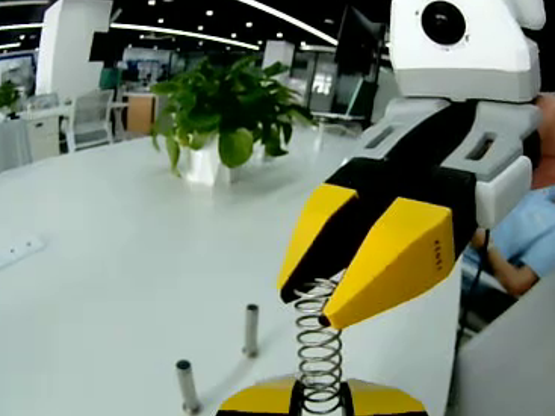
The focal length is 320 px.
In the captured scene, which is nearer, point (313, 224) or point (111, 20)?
point (313, 224)

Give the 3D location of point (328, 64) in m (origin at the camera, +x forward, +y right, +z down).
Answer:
(5.641, 0.902, -2.760)

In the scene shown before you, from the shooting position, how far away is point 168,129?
721mm

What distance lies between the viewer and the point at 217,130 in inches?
25.44

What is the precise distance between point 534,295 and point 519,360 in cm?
7.0

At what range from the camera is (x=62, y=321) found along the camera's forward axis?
11.15 inches

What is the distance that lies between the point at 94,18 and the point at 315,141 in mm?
5369

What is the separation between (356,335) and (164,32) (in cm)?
660.2

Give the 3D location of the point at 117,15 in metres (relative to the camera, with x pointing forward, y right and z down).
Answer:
(4.636, -3.050, -3.614)

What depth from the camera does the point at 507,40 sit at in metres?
0.10

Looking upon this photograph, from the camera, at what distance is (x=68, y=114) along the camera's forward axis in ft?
7.90

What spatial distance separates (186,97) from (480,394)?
0.71m

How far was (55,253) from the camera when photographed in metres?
0.40

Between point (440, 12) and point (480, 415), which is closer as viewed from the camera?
point (440, 12)

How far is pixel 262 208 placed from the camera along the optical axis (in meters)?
0.64

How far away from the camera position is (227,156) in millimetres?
647

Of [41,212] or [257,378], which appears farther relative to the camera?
[41,212]
